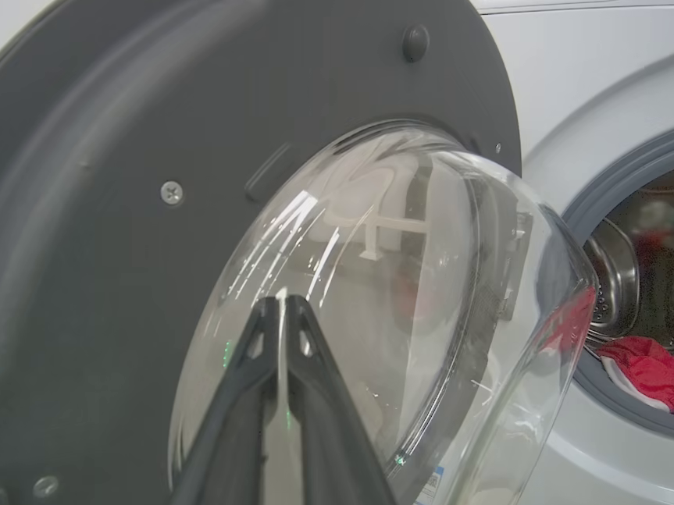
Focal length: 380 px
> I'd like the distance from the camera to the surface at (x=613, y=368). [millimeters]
489 millimeters.
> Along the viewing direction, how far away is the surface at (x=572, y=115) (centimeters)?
39.3 centimeters.
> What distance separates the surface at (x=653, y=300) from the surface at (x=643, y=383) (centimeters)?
34.0 centimeters.
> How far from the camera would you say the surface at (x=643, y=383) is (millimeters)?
465 millimeters.
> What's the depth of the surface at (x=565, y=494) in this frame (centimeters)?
49.9 centimeters.
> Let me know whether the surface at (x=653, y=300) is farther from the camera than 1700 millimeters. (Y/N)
N.
